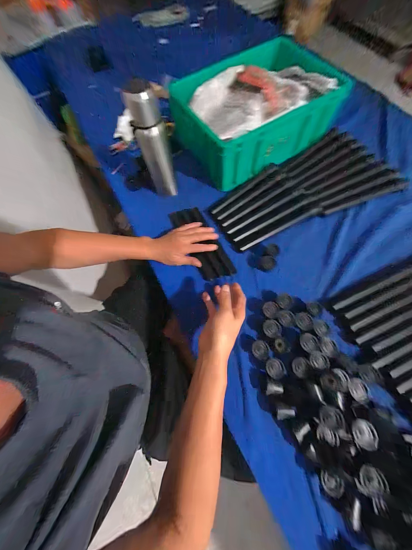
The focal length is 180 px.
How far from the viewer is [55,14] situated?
798 mm

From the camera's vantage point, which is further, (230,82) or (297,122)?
(230,82)

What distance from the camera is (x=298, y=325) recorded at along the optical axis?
15.13 inches

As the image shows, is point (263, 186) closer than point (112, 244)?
No

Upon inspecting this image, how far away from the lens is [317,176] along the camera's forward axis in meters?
0.521

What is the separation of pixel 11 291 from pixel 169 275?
0.962 feet

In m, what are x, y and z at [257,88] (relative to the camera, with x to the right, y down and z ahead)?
(0.130, -0.466, 0.452)

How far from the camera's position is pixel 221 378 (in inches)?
11.75

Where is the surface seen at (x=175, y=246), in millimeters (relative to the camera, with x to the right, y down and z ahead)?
(-72, -67, 426)

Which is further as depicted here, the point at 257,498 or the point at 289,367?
the point at 257,498

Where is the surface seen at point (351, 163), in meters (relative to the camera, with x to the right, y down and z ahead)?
(0.427, -0.327, 0.530)

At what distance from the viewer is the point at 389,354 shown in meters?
0.364

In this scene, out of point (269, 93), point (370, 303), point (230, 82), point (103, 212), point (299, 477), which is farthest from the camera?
point (103, 212)

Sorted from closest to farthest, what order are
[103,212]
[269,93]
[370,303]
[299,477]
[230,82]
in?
1. [299,477]
2. [370,303]
3. [269,93]
4. [230,82]
5. [103,212]

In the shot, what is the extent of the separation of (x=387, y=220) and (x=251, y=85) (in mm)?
490

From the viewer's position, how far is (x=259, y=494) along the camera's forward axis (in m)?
0.975

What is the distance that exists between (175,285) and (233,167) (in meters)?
0.351

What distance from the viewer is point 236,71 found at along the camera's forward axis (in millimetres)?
502

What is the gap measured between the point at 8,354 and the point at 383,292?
62.6cm

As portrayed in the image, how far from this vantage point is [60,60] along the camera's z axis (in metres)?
0.740

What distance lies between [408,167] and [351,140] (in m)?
0.171

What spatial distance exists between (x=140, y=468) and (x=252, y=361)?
358mm

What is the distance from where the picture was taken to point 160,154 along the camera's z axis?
0.442m
